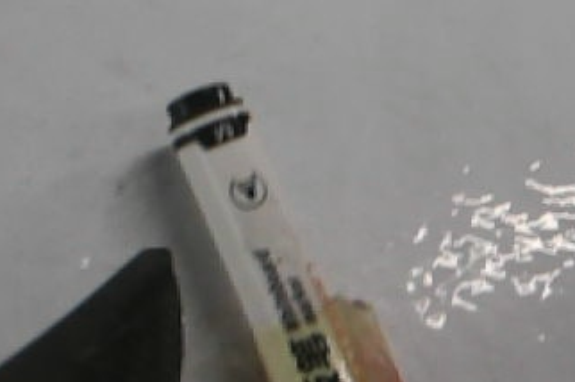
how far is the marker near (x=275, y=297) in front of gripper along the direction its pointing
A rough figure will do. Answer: around 4 cm
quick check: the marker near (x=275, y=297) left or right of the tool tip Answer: left
